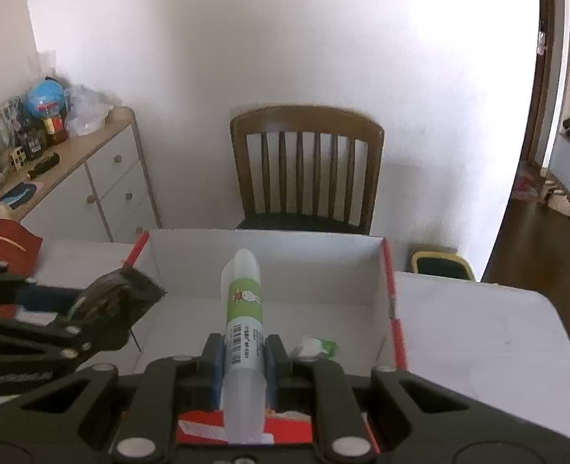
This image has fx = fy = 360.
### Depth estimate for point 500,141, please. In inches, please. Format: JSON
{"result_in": 39.2}

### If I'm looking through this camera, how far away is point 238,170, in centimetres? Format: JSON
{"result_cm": 111.5}

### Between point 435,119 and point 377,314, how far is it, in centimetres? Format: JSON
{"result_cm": 83.0}

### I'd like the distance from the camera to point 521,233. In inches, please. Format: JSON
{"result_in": 72.9}

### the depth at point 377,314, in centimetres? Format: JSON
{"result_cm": 38.2}

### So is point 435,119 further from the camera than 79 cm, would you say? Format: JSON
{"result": true}

